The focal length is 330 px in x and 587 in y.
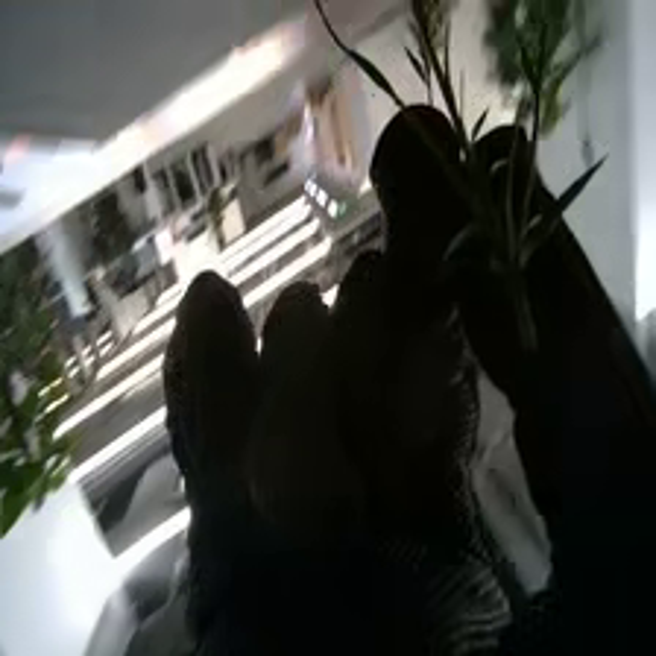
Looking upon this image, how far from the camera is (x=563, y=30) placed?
2401 millimetres

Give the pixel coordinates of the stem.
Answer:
(519,270)

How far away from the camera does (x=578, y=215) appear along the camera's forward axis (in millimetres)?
2749

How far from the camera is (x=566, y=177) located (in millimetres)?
2760
